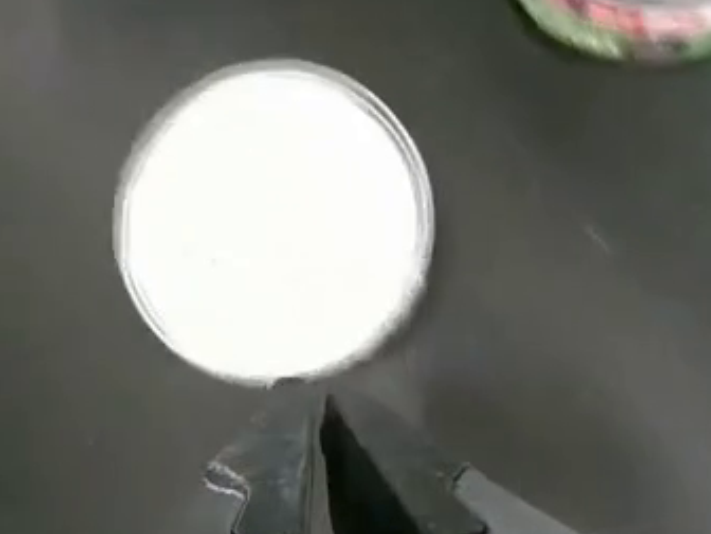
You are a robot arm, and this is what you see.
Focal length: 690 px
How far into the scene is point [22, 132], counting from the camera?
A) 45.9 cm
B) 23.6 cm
B) 23.6 cm
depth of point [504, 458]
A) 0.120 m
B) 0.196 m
B) 0.196 m
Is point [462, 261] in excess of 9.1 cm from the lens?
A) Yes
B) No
A) Yes
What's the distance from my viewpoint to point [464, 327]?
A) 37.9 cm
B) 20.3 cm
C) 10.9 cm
B) 20.3 cm
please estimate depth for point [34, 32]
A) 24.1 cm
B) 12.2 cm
A) 24.1 cm
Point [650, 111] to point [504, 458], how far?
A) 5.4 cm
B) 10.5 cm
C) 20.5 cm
B) 10.5 cm
